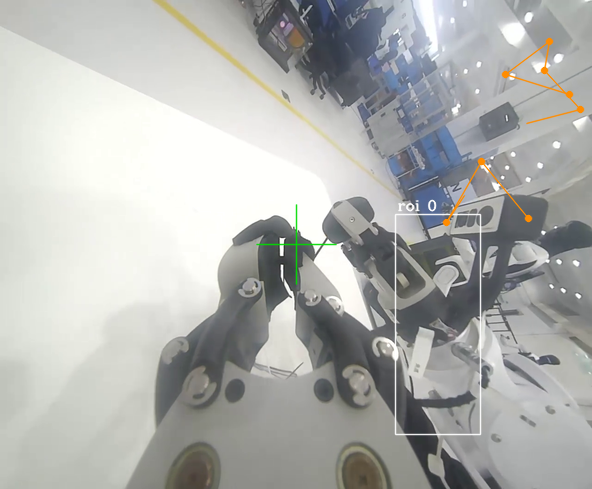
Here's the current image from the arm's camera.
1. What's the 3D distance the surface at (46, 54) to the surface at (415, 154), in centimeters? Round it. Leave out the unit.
660
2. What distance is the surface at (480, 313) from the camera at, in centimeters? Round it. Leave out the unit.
19
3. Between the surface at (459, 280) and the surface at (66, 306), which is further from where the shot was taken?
surface at (459, 280)
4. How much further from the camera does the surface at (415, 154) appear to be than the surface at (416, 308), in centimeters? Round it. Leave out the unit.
515
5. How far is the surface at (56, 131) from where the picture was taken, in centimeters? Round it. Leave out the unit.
22
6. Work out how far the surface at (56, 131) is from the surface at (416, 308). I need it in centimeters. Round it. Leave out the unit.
41
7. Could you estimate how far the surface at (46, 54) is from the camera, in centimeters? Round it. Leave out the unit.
24
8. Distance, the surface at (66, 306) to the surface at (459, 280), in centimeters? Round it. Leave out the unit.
232
